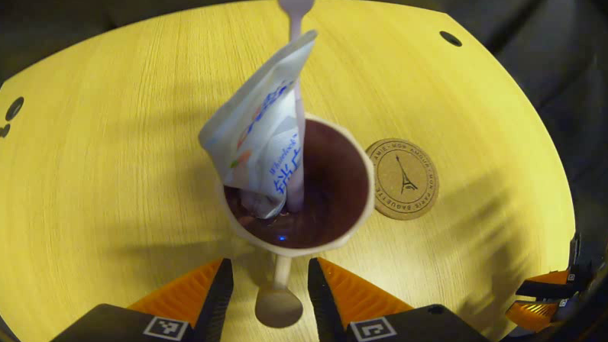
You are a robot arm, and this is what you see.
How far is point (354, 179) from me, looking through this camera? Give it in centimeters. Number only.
13.6

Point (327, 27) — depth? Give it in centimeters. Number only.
32.2

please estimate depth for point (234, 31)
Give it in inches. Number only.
11.4

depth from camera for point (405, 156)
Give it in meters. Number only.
0.248

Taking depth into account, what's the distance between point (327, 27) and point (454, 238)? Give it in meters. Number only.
0.371

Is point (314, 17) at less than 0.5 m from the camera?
yes

